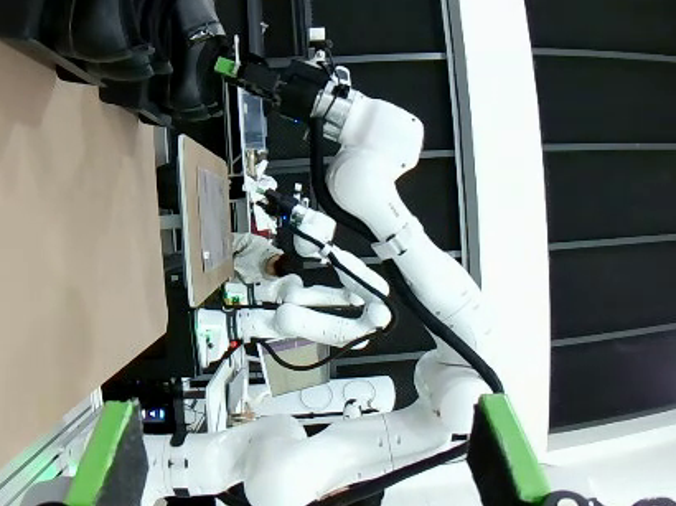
What's the 3D distance the surface at x=154, y=210 to the surface at x=403, y=496?

approx. 4007 millimeters

The surface at x=584, y=272 is how far from the surface at x=637, y=106?

approx. 1519 millimeters

I'm checking: the surface at x=17, y=325 further than 1100 millimeters from the camera? (yes/no)

no

What depth would a depth sensor at the camera report for the surface at x=584, y=272?

approx. 4729 millimeters

Which is closest to the camera between the surface at x=154, y=210 and the surface at x=320, y=63?

the surface at x=320, y=63

I need to know which of the surface at x=637, y=106 and the surface at x=18, y=346 is farther from the camera.

the surface at x=637, y=106

